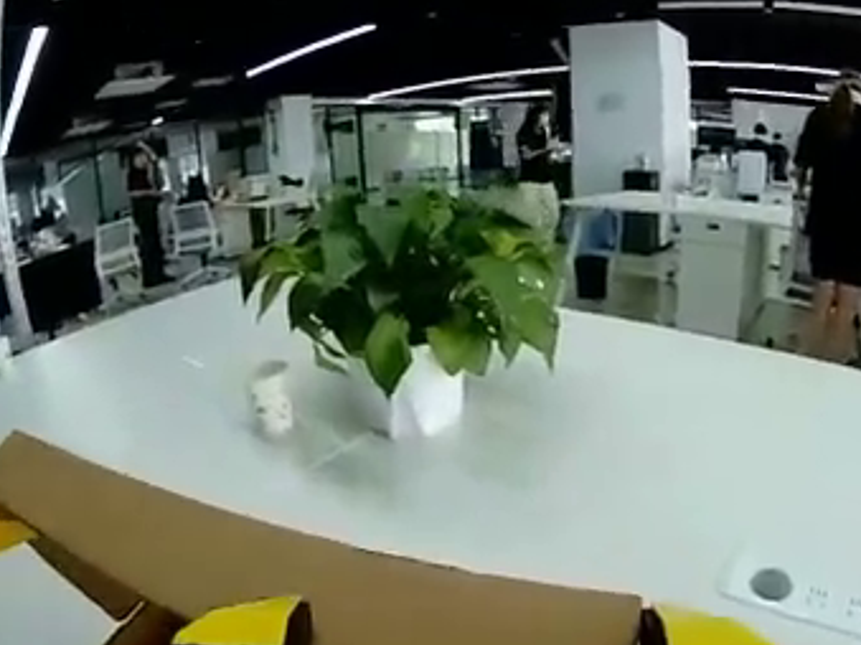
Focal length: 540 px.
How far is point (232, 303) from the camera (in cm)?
133.9
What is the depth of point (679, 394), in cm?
73.4
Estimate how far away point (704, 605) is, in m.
0.38
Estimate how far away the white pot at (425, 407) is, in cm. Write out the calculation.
Physical size ≈ 13.1 cm
Edges: (362, 405), (463, 381)
Apparent size = √((463 - 362)² + (405 - 381)²) = 104 px
Distance = focal length · physical size / apparent size = 540 · 13.1 / 104 = 68.0 cm
